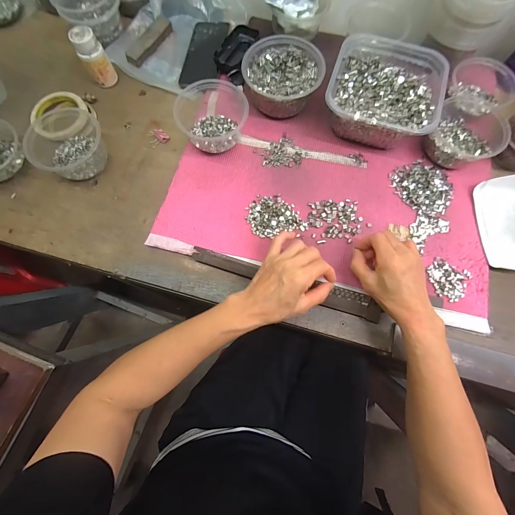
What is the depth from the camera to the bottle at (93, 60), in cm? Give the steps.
Edge pixels: (74, 26), (111, 87)
Actual span parallel to the image plane ~ 13.0 cm
Span in pixels = sqrt((111 - 74)**2 + (87 - 26)**2) = 71 px
Focal length ~ 260 px
Distance from the camera = focal length * actual span / span in pixels = 260 * 13.0 / 71 = 47.6 cm
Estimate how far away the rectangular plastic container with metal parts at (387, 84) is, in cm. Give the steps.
Edge pixels: (329, 79), (442, 107)
Actual span parallel to the image plane ~ 19.9 cm
Span in pixels = sqrt((442 - 329)**2 + (107 - 79)**2) = 116 px
Distance from the camera = focal length * actual span / span in pixels = 260 * 19.9 / 116 = 44.6 cm
